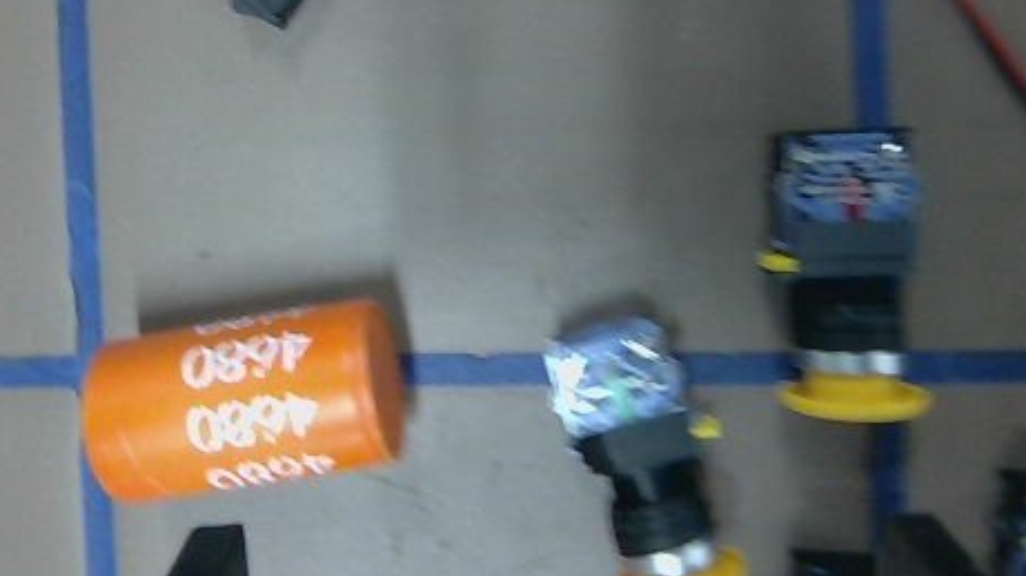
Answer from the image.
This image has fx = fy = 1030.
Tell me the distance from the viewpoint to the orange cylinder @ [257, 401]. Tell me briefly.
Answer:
27.5cm, roughly.
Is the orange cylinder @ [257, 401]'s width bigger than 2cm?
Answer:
yes
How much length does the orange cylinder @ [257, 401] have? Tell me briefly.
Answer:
It's about 8.7cm long.
